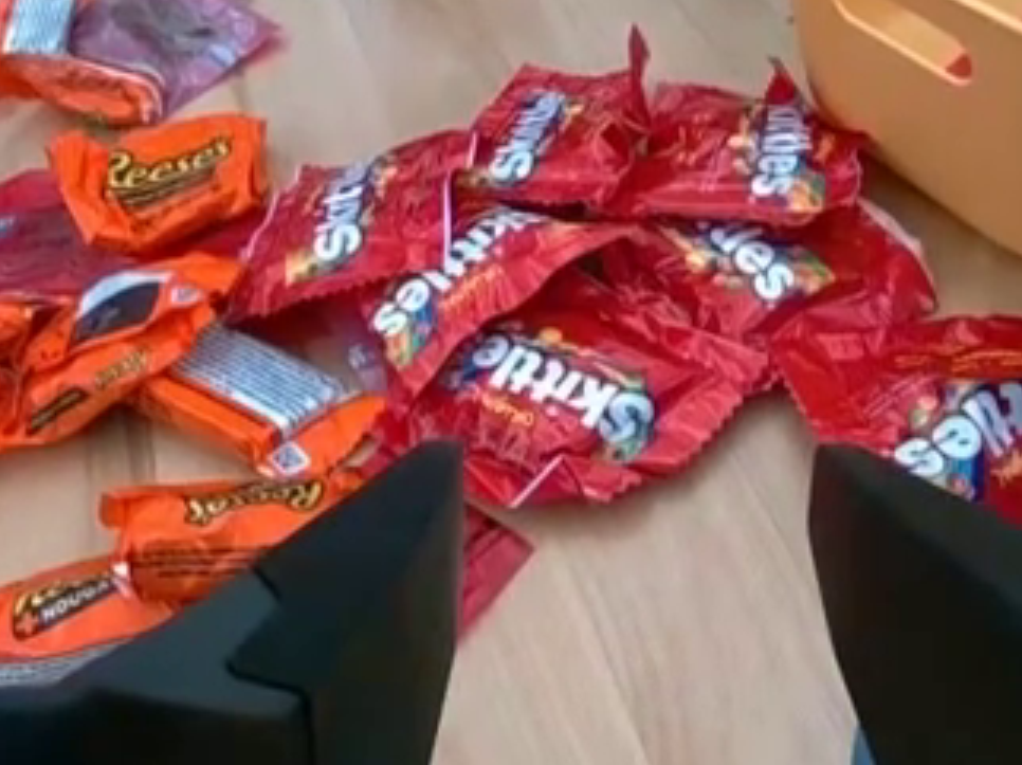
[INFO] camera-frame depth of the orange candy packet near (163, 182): 34 centimetres
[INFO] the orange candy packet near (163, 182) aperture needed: 6 centimetres
